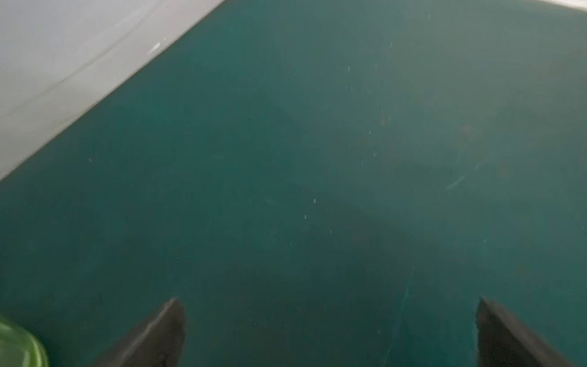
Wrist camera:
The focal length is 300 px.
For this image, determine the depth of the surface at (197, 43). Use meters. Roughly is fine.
Around 0.27 meters
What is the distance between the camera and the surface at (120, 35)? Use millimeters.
Around 306 millimeters
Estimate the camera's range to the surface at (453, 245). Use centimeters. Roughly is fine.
Around 16 centimeters
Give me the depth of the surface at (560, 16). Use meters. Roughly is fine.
Around 0.28 meters
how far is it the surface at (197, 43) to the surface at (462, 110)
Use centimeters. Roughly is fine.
Around 23 centimeters
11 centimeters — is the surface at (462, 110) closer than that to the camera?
No
